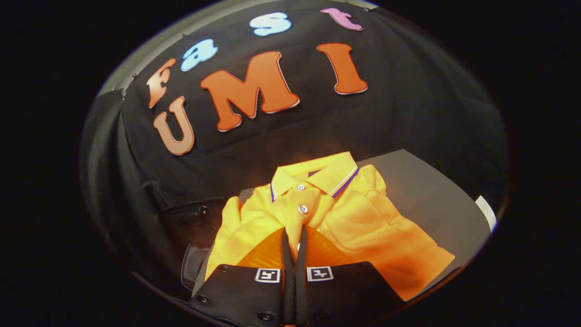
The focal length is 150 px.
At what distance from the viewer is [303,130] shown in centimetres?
62.7

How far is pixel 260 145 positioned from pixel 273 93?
27.2 cm

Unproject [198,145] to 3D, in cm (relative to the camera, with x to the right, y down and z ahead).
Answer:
(-49.7, -14.3, 65.0)

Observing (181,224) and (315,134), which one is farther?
(315,134)

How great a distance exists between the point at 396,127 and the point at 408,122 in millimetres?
98

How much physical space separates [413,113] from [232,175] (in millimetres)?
1067

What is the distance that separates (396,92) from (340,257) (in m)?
0.822

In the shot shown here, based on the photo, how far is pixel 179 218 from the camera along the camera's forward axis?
360mm

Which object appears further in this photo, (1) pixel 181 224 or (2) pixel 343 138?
(2) pixel 343 138

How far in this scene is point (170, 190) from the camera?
773 millimetres

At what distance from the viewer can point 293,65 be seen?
0.475m

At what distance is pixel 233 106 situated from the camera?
1.827ft

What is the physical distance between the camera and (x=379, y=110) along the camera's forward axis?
0.571 metres

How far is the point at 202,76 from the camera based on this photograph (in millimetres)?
464

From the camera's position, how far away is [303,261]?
82 mm

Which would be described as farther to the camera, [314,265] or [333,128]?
[333,128]

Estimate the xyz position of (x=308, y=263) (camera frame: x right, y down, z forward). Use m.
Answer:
(0.010, 0.072, 0.080)

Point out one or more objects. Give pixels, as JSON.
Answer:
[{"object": "grey counter", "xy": [422, 190]}, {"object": "yellow shirt", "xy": [335, 222]}]
